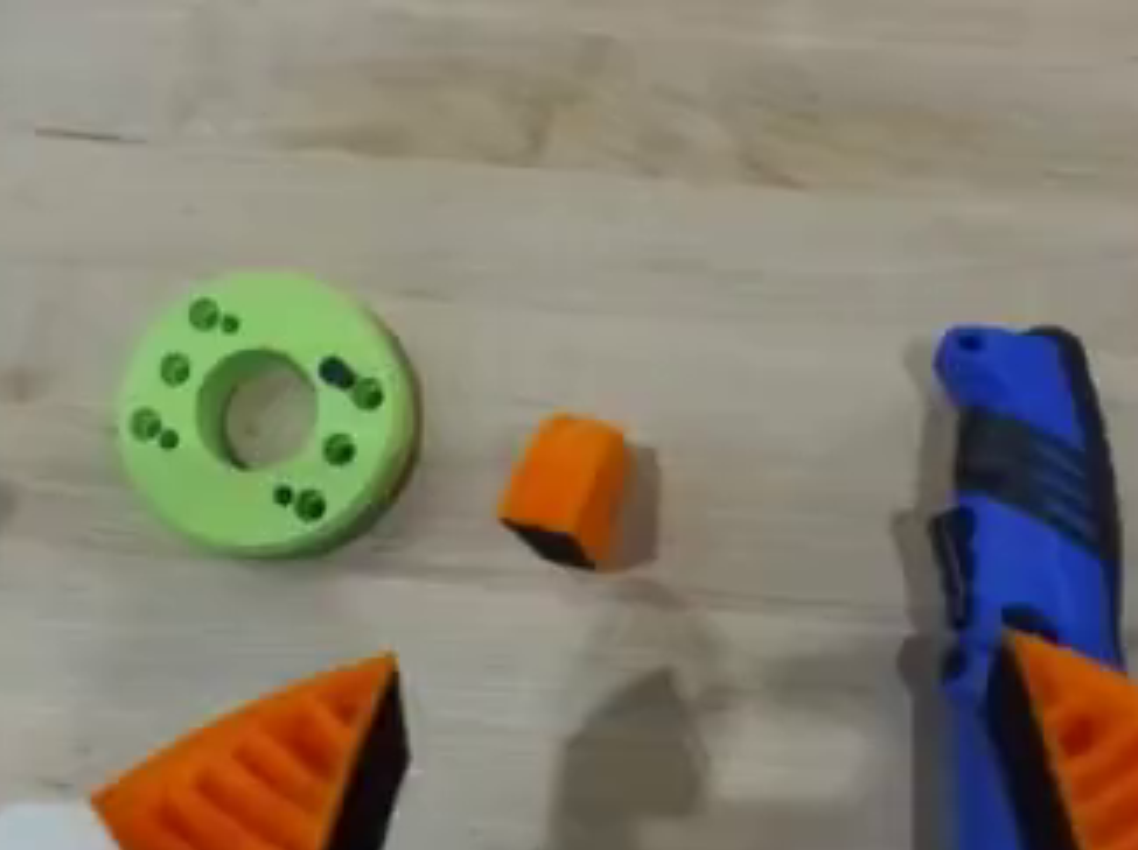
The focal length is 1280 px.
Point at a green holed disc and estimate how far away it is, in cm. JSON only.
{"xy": [257, 316], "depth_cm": 39.4}
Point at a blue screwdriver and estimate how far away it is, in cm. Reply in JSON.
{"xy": [1027, 526], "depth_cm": 36.3}
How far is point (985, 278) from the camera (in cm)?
40.7
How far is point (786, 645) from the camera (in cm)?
40.0
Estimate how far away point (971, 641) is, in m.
0.36
